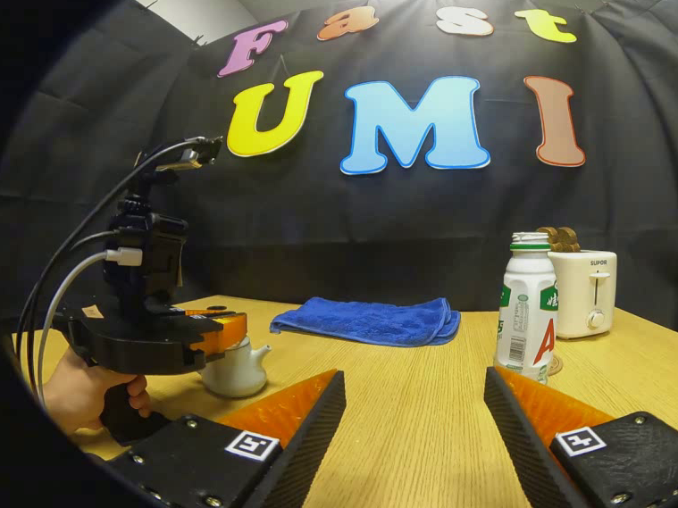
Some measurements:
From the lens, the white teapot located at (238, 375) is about 26.9 cm away.
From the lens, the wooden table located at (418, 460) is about 15.7 cm away.
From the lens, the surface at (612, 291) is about 28.6 cm away.
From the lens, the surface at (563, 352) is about 28.9 cm away.
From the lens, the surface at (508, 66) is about 50.1 cm away.
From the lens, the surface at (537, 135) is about 49.6 cm away.
